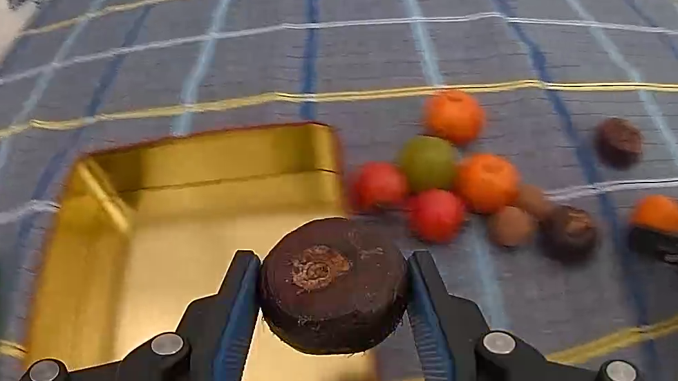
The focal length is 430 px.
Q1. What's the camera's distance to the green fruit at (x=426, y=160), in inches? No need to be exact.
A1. 10

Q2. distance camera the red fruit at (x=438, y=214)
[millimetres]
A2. 236

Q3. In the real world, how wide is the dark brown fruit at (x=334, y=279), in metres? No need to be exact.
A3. 0.04

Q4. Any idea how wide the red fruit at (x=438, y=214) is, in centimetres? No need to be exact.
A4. 3

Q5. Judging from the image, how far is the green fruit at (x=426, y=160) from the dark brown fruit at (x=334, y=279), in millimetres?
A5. 161

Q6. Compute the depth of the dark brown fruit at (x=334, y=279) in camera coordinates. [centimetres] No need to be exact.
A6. 11

